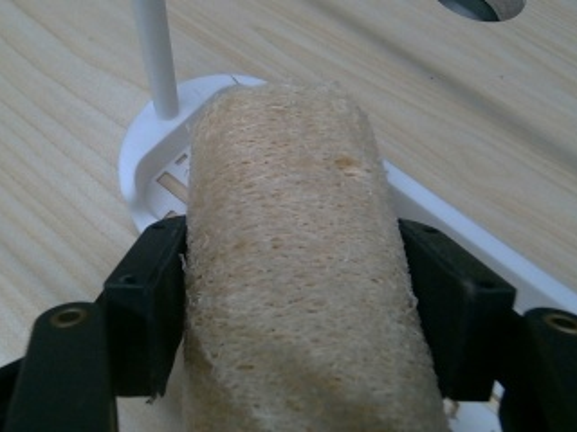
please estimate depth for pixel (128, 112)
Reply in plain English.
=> I'd estimate 0.136 m.
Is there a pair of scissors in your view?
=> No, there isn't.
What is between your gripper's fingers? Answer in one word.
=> Loofah
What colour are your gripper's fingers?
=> They are black.
